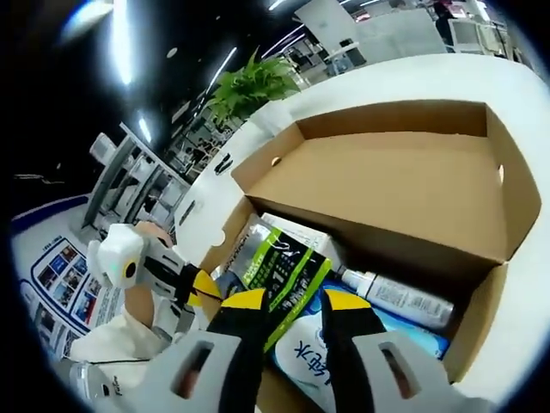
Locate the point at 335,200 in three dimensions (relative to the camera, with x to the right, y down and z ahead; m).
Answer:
(0.037, -0.007, 0.145)

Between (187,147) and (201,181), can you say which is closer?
(201,181)

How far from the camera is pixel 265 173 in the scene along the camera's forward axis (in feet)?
0.903

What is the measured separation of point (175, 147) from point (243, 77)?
512.7cm

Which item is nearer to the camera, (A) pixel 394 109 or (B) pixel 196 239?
(A) pixel 394 109

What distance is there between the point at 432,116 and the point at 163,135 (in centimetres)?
548.3

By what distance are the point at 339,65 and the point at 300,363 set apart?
4.227m

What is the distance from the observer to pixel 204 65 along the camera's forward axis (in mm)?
2872

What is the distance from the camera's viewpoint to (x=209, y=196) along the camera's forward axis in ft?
2.553

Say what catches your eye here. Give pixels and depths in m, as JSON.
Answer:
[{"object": "green potted plant", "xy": [250, 87], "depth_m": 0.503}, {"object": "small white bottle", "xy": [395, 297], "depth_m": 0.114}]

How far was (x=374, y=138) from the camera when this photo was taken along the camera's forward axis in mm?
193

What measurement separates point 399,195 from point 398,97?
37.4 cm

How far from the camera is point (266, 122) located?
2.036 feet

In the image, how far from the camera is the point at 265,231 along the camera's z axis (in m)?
0.214

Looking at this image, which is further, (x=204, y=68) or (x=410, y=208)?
(x=204, y=68)

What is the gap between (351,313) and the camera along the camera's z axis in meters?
0.084

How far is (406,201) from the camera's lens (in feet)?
0.344

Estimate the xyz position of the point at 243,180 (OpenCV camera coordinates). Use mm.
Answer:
(-68, -43, 258)
